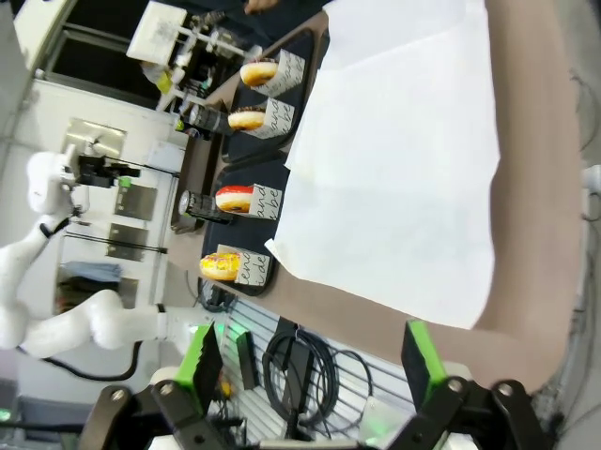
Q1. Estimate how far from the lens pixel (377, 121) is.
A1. It's 400 mm away.

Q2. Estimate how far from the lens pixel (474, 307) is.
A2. It's 268 mm away.

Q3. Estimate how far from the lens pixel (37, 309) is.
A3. It's 3040 mm away.

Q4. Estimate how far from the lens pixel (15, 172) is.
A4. It's 2717 mm away.

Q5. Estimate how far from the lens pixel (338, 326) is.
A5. It's 431 mm away.

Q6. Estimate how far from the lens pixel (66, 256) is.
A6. It's 3209 mm away.

